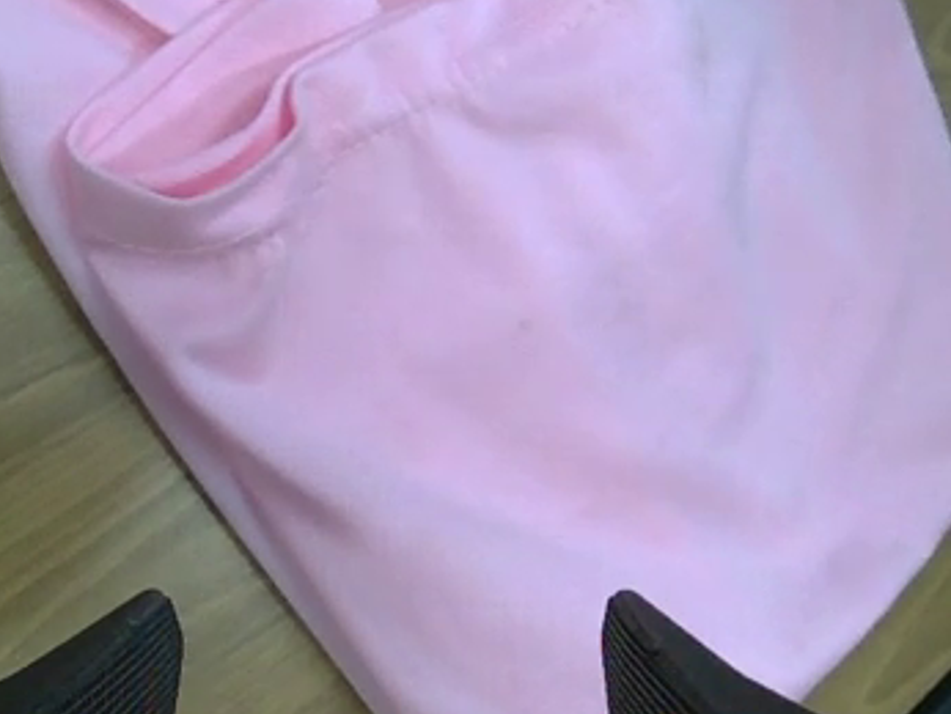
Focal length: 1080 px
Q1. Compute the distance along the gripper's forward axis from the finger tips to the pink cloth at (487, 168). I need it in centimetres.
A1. 12

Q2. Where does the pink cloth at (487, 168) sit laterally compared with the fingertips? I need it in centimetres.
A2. 2 to the right

